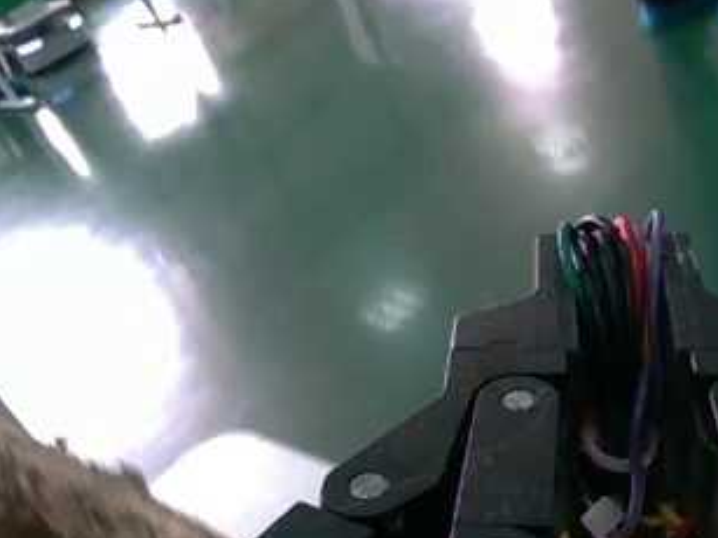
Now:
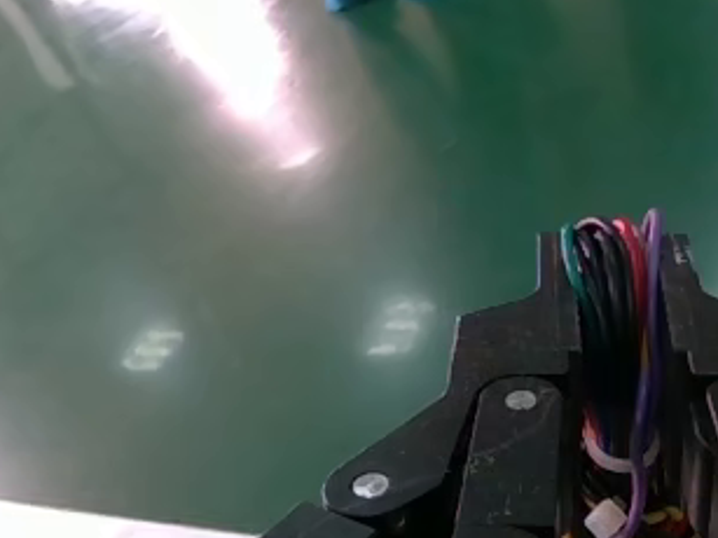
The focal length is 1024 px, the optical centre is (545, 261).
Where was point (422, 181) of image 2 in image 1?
[710, 211]
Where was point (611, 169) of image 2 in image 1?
out of view
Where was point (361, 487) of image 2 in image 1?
on the gripper
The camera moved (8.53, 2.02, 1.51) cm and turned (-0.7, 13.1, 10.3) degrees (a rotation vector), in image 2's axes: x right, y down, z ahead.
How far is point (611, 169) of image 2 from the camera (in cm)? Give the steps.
Same point in image 1: out of view, so can't triangulate
Depth by eye: about 188.5 cm
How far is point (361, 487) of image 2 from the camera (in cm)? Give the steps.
Same point in image 1: it moves with the camera, so can't triangulate
Depth by eye: about 10.0 cm
